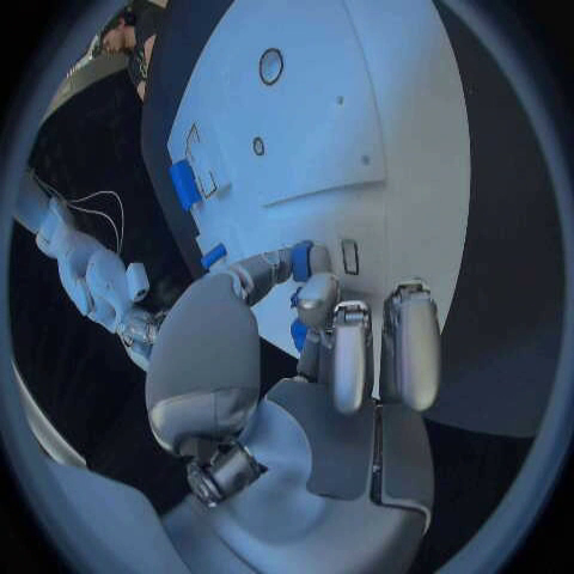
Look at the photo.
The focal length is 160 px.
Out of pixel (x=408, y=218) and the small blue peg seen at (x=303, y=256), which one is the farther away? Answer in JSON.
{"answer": "small blue peg seen at (x=303, y=256)"}
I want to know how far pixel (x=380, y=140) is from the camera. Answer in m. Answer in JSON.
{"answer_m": 0.068}
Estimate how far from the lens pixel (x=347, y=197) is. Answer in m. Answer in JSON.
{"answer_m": 0.099}
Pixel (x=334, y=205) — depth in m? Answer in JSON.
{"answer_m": 0.108}
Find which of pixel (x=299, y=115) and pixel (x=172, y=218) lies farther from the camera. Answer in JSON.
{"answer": "pixel (x=172, y=218)"}
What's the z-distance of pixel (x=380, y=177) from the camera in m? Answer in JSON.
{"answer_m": 0.077}
